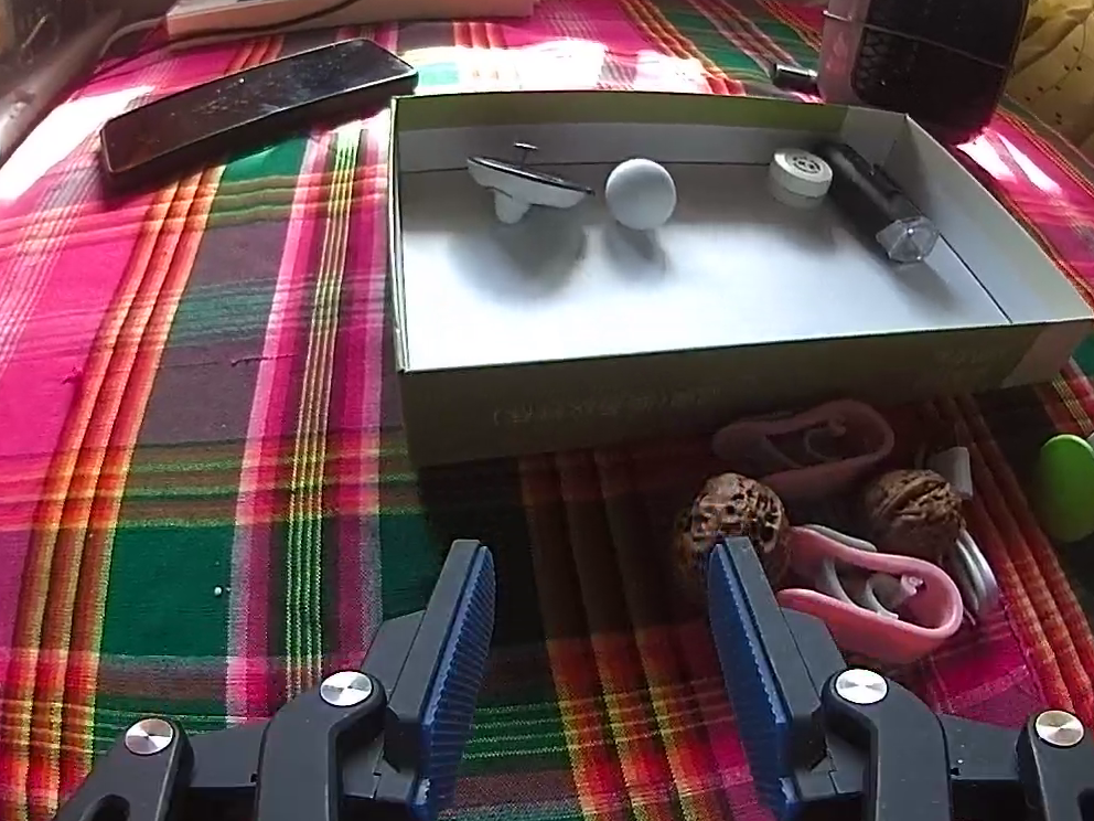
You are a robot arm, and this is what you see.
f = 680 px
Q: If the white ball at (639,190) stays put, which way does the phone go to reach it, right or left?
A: Right
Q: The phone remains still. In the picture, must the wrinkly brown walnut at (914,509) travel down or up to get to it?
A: Up
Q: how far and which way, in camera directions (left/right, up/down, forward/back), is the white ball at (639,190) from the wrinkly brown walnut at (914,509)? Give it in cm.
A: Left 6.4 cm; up 10.0 cm; forward 8.2 cm
